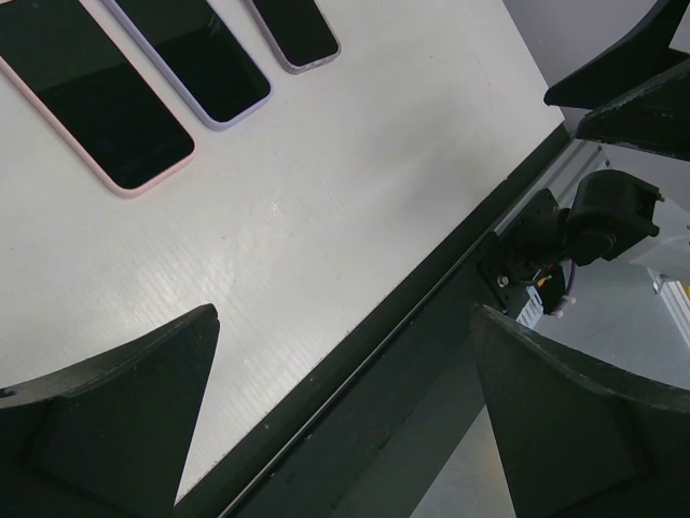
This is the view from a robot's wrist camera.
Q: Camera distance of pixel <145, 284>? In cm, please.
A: 30.4 cm
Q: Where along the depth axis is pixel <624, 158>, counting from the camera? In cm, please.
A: 69.1 cm
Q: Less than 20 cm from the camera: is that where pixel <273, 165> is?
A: no
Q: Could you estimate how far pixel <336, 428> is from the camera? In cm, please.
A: 36.3 cm
